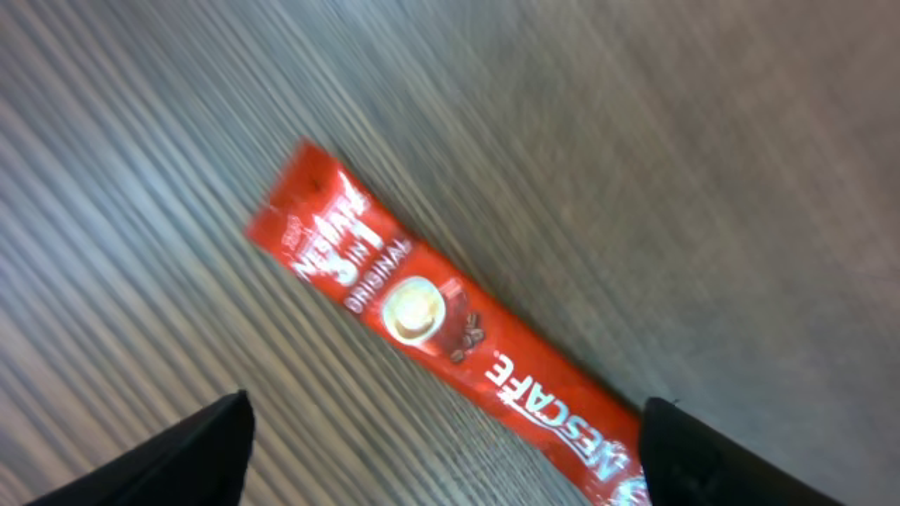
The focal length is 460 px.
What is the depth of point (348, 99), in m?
0.129
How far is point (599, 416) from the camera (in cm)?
12.8
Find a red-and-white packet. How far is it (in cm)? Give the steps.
Pixel: (324, 225)
Endpoints: (434, 373), (494, 301)
Span in pixels = sqrt((494 - 434)^2 + (373 - 301)^2) = 94 px
True span ≈ 2.6 cm
Depth = focal length * true span / span in pixels = 460 * 2.6 / 94 = 12.7 cm
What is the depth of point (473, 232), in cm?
13.2
